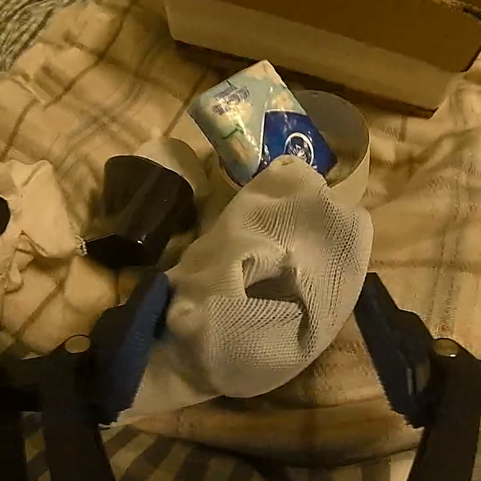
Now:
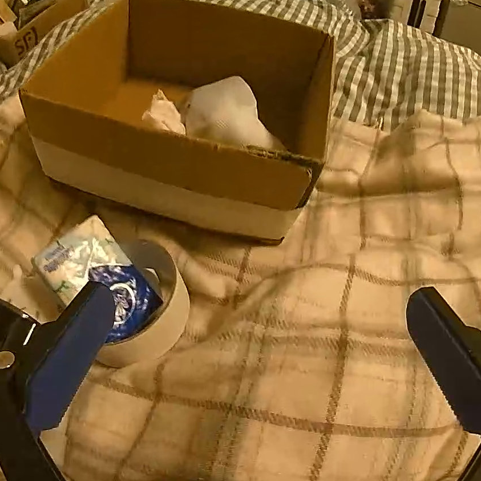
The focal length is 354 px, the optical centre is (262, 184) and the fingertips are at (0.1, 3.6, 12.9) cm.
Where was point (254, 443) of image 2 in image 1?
[469, 300]
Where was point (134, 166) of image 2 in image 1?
[301, 14]
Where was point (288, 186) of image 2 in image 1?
[462, 44]
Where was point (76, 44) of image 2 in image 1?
out of view
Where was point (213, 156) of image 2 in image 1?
[393, 3]
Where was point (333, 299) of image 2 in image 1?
out of view
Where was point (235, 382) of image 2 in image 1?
[439, 237]
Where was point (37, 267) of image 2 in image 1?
[203, 110]
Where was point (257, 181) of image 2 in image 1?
[431, 36]
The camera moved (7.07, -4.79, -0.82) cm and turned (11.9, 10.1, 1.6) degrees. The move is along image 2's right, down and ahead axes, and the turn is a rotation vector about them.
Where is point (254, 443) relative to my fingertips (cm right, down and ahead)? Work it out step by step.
In image 1: (469, 300)
Lens distortion: too large to triangulate
Depth by eye ≈ 13.2 cm
Right of the camera ≈ -0.4 cm
Down from the camera ≈ 12.1 cm
Offset = (right, down, depth) - fingertips = (-0.4, 12.1, 13.2) - (0.1, 3.6, 12.9) = (-0.5, 8.5, 0.3) cm
Between the fingers? no
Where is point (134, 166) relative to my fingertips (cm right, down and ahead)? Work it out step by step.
In image 1: (301, 14)
Lens distortion: too large to triangulate
Depth by eye ≈ 22.3 cm
Right of the camera ≈ -8.4 cm
Down from the camera ≈ -1.2 cm
Offset = (right, down, depth) - fingertips = (-8.4, -1.2, 22.3) - (0.1, 3.6, 12.9) = (-8.5, -4.8, 9.4) cm
Between the fingers? no
